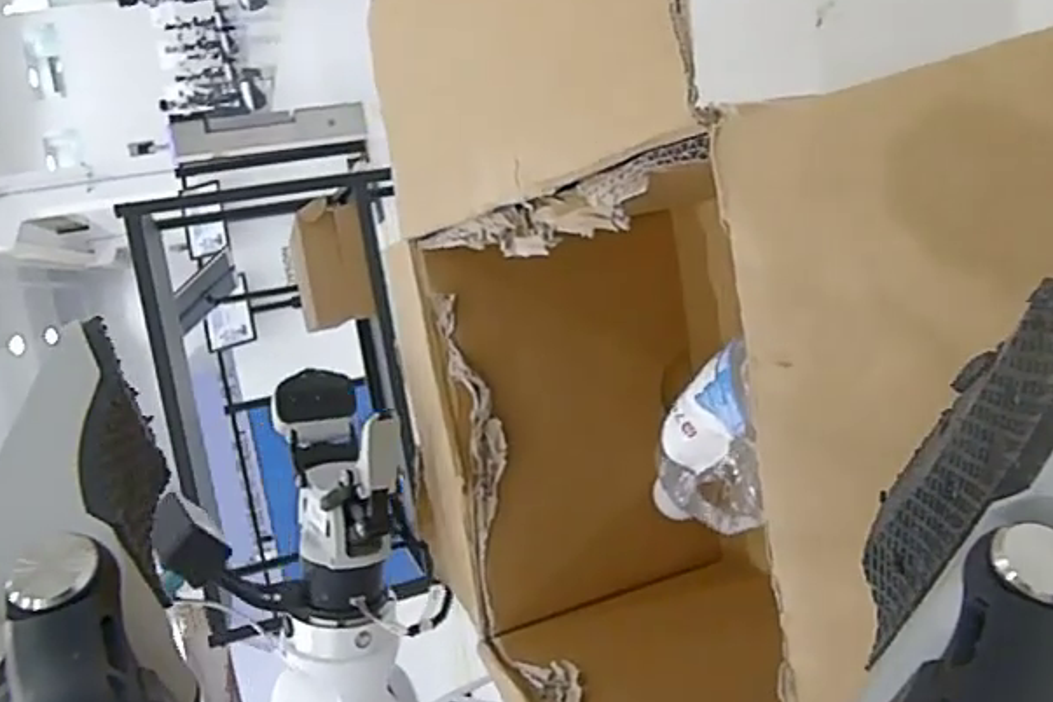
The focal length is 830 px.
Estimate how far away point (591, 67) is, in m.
0.19
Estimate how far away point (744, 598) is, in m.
0.46
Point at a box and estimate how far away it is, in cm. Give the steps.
Pixel: (330, 271)
Edge pixels: (322, 204), (336, 323)
Apparent size = √((336 − 322)² + (323 − 204)²) = 120 px
True size ≈ 21.4 cm
Distance from the camera = focal length × true size ÷ apparent size = 830 × 21.4 ÷ 120 = 148.0 cm
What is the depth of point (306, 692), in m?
0.53
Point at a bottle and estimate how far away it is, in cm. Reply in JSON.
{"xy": [704, 463], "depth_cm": 42.0}
